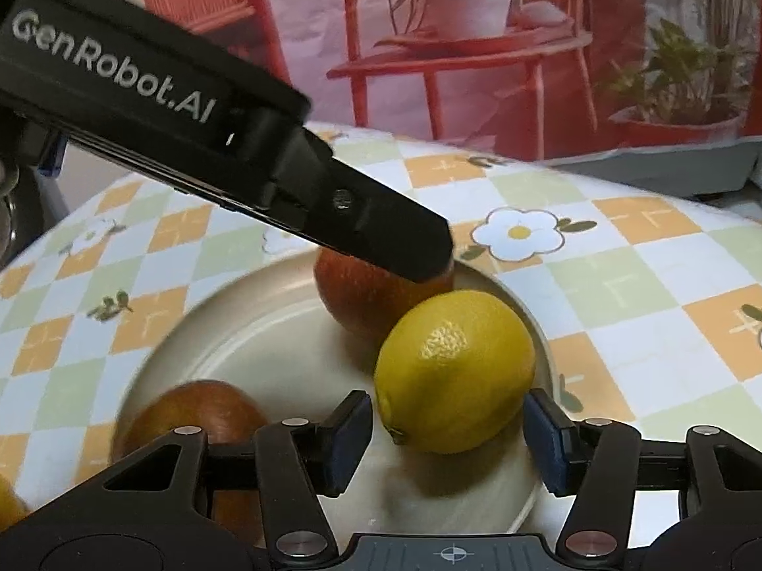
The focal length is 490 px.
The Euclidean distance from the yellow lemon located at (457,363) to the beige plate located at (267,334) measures thirteen centimetres.
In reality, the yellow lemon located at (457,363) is six centimetres wide.
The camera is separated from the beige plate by twenty-four centimetres.
